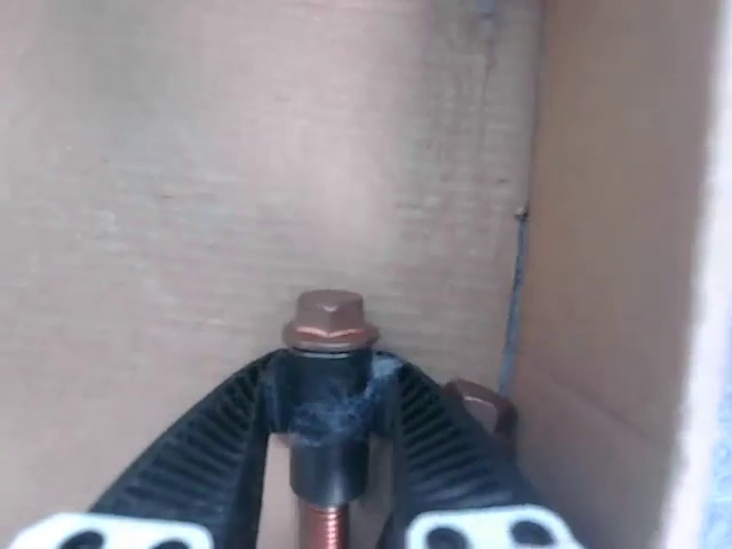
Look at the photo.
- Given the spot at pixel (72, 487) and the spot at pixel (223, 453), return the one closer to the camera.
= spot at pixel (223, 453)
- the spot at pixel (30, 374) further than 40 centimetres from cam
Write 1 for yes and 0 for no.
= 0
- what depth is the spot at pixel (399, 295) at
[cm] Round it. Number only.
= 14
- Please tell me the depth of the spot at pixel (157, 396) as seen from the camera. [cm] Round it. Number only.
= 15
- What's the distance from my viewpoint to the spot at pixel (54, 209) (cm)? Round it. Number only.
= 14
